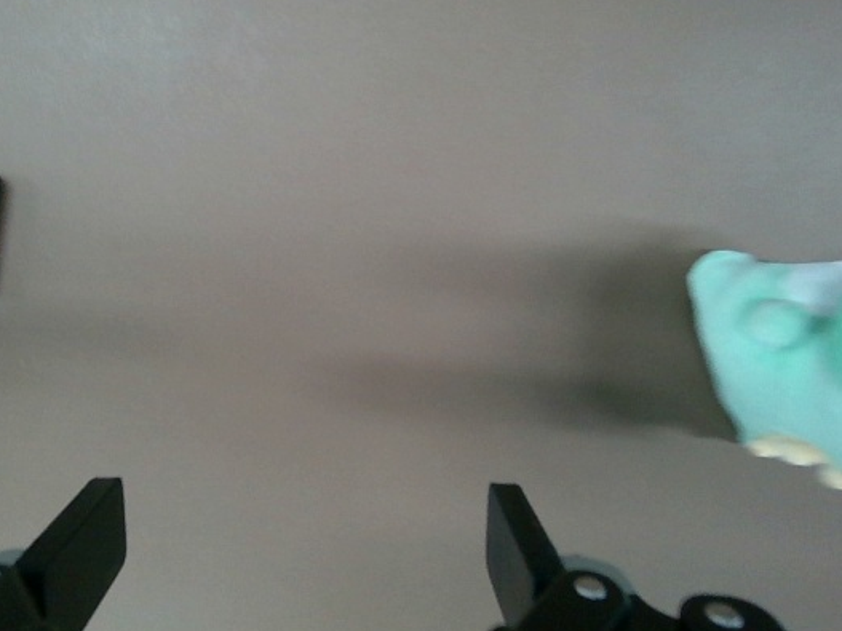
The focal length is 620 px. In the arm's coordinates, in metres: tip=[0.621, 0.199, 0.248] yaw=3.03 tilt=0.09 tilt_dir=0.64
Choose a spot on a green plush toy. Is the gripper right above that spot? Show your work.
Green plush toy: at (775, 325)
Spot straight below the gripper: (357, 295)
Offset right in the image ≈ 0.217 m
Offset up in the image ≈ 0.005 m (measured in the arm's xy plane; from this camera angle, the point appears below the landing spot)
Image right, in the arm's axes = (cos(yaw), sin(yaw)) = (cos(3.03), sin(3.03)) = (-0.994, 0.111)
Image up, in the arm's axes = (-sin(yaw), cos(yaw)) = (-0.111, -0.994)
Move = offset right × image right + offset up × image up = 0.217 × (-0.994, 0.111) + 0.005 × (-0.111, -0.994) = (-0.216, 0.019) m
New position = tip + move = (0.621, 0.199) + (-0.216, 0.019) = (0.405, 0.218) m
Distance to move = √((-0.216)² + 0.019²) = 0.217 m
Lined up (within 0.02 m)? 0.217 ≥ 0.02, so no
